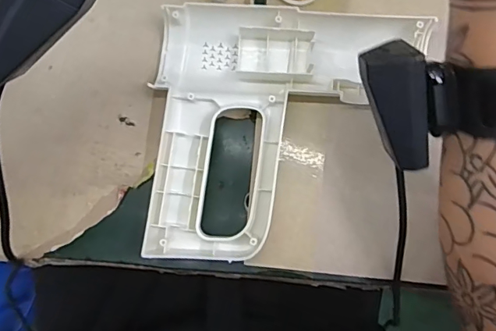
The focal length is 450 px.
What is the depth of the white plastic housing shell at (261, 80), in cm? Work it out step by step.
Edges: (160, 49), (427, 49)
Actual size ≈ 19.8 cm
Size in the image = 427 − 160 = 267 px
Depth = focal length × actual size ÷ size in the image = 450 × 19.8 ÷ 267 = 33.4 cm
